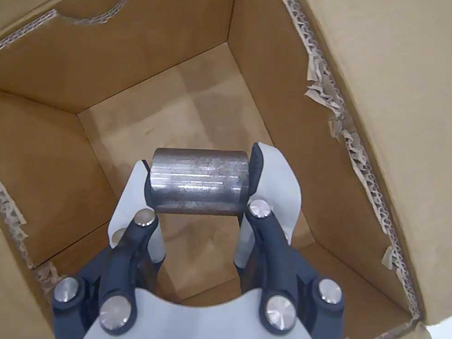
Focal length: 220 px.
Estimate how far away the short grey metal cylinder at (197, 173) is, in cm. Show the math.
True size ≈ 3.4 cm
Opposite edges: (196, 214), (199, 149)
Apparent size = sqrt((199 - 196)^2 + (214 - 149)^2) = 65 px
Depth = focal length * true size / apparent size = 220 * 3.4 / 65 = 11.5 cm
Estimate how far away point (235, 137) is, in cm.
28.6
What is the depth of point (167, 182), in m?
0.109
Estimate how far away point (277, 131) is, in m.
0.256
